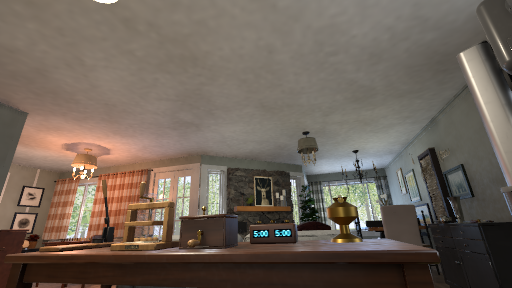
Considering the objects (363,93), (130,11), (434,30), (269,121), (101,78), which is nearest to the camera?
(130,11)

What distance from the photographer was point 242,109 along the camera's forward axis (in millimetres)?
3057

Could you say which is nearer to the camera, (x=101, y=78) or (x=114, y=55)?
(x=114, y=55)

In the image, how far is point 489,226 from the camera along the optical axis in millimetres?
2110

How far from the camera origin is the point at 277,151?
4.809m

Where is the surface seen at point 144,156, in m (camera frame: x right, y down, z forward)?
(-2.316, 0.260, 4.801)

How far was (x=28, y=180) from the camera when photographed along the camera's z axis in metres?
5.153

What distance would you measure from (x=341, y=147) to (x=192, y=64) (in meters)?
3.541

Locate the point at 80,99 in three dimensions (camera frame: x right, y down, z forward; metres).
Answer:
(-2.042, -0.518, 2.690)

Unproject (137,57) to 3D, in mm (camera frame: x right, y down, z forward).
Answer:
(-1065, -778, 2078)

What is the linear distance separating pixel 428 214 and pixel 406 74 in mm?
3017

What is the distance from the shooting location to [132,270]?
2.512 ft

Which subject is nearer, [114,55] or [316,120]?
[114,55]

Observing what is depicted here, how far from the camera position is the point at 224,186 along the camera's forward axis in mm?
4787

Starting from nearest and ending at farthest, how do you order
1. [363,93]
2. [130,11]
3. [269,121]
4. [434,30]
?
[130,11] < [434,30] < [363,93] < [269,121]

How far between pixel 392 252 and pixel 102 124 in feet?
12.452

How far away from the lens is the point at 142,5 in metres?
1.604

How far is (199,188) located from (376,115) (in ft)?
11.066

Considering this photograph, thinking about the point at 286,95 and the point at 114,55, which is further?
the point at 286,95

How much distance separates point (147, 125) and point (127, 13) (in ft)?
6.540

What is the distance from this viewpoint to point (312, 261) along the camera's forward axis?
0.593 metres

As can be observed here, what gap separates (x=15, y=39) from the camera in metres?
1.840

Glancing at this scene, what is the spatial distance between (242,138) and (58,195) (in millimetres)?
4794
